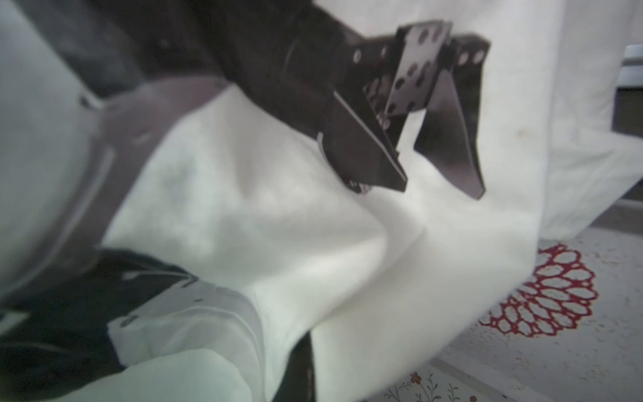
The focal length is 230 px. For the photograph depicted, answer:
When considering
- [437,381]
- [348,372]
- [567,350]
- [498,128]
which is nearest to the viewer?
[348,372]

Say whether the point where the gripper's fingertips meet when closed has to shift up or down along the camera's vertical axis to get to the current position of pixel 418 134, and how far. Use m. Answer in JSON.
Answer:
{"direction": "up", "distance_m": 0.078}

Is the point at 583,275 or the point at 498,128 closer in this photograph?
the point at 498,128

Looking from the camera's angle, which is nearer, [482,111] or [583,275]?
[482,111]

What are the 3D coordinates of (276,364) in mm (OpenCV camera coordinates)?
(-14, 51, 73)

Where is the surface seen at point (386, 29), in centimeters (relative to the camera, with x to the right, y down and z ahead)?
(2.8, -6.6, 9.4)

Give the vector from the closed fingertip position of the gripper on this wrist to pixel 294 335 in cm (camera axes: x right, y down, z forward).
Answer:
(-0.9, -0.5, -1.5)

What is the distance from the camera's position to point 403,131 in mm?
111

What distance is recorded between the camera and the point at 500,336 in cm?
34.1

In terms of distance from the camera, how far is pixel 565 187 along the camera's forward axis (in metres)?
0.13

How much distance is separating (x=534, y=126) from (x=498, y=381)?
42.2cm

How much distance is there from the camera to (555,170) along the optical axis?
12.5cm

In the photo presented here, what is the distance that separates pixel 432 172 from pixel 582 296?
330 mm

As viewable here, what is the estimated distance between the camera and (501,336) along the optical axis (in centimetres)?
34.0

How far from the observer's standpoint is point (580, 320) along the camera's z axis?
280mm

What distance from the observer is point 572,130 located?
0.382 ft

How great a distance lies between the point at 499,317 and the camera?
1.095 ft

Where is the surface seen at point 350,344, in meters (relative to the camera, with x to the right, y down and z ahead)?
(0.011, 0.050, 0.082)

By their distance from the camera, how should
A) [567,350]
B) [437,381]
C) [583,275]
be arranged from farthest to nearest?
[437,381]
[567,350]
[583,275]

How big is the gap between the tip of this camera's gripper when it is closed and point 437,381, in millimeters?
389

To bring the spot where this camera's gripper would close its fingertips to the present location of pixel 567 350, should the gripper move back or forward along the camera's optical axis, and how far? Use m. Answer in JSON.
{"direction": "forward", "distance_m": 0.203}

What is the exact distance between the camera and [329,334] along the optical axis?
81mm

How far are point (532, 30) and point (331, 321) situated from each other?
14.2 centimetres

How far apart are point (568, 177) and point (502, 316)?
300 millimetres

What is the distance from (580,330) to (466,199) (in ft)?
1.11

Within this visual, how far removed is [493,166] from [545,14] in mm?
62

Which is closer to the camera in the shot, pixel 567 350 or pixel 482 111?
pixel 482 111
